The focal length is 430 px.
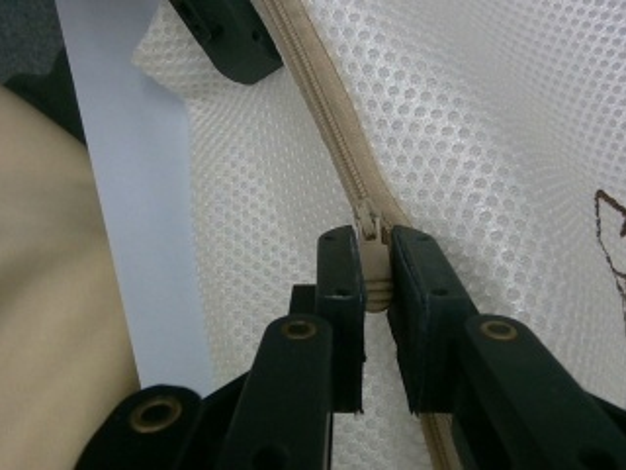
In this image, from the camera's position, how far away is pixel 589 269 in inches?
4.81

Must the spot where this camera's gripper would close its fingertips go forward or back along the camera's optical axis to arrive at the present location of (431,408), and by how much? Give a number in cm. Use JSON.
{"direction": "back", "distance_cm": 3.5}

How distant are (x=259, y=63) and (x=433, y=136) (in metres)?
0.083

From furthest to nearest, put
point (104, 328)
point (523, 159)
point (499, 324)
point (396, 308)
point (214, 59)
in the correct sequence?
point (104, 328) → point (214, 59) → point (523, 159) → point (396, 308) → point (499, 324)

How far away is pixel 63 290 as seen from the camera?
19.0 cm

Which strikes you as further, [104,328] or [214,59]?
[104,328]

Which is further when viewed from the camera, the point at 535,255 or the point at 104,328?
the point at 104,328

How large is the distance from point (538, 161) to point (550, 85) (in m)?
0.054

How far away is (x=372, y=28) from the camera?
0.100 meters

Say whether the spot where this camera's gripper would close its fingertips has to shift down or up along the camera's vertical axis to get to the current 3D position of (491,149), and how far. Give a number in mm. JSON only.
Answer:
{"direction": "up", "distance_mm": 27}

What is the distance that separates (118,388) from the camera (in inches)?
7.25

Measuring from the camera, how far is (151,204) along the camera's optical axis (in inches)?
7.21

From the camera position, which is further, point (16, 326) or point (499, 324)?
point (16, 326)

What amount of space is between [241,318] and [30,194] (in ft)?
0.429

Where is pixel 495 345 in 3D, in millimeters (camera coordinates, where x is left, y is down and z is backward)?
(-28, 17, -63)

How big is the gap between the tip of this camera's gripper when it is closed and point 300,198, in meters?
0.039

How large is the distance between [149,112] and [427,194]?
136mm

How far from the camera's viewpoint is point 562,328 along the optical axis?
0.322 ft

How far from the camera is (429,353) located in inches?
2.88

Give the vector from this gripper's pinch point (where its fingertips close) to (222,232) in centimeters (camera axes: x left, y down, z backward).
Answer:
(5.0, -0.8, -5.4)

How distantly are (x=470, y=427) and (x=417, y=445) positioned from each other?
0.043m

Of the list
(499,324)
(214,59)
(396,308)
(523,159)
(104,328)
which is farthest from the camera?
(104,328)

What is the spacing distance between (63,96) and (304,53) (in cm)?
20.9

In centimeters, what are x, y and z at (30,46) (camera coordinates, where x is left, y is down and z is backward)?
(62.3, -41.8, -96.7)

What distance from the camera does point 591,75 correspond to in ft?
0.509

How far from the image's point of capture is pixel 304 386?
0.057 metres

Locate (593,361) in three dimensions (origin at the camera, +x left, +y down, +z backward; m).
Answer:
(-0.077, 0.035, -0.112)
